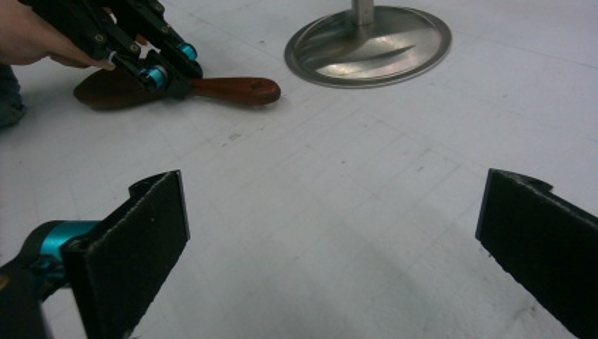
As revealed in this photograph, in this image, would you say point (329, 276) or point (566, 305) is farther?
point (329, 276)

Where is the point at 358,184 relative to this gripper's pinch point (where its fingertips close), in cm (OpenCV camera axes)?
(2.5, 0.2, 6.3)

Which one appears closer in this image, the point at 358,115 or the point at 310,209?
the point at 310,209

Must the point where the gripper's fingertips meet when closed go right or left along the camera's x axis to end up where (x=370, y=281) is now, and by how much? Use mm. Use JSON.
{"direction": "right", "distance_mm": 23}

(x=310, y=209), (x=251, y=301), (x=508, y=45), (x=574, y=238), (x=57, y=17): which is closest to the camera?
(x=574, y=238)

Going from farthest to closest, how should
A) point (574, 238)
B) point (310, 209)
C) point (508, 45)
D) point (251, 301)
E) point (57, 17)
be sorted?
1. point (508, 45)
2. point (57, 17)
3. point (310, 209)
4. point (251, 301)
5. point (574, 238)

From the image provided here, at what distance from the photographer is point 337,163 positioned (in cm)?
18.9

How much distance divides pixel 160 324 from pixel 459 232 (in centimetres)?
14.7

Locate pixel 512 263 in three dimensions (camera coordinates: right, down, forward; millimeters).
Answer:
(56, 25, 80)

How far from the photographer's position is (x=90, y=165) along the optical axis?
9.06 inches

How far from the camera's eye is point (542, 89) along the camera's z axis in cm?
20.1

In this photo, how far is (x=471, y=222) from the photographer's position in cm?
14.8

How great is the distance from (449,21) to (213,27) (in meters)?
0.260

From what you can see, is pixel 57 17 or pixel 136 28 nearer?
pixel 57 17

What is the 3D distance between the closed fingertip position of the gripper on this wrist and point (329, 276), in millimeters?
54

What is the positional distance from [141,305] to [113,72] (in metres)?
0.301

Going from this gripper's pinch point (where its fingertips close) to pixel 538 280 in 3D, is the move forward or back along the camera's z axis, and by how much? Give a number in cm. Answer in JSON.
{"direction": "back", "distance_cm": 3.9}

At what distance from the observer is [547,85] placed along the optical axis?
20.2 cm

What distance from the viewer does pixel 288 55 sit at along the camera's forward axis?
0.937 feet

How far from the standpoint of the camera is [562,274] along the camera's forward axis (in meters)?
0.067

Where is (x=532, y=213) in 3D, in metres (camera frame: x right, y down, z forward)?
(0.056, 0.011, 0.074)

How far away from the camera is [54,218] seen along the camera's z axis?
7.86 inches

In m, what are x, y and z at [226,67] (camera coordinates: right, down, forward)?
(-0.071, -0.098, 0.297)

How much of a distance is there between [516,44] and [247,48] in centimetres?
23.8

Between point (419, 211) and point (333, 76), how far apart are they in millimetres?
136

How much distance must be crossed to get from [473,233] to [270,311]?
0.332ft

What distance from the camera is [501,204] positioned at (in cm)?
8.3
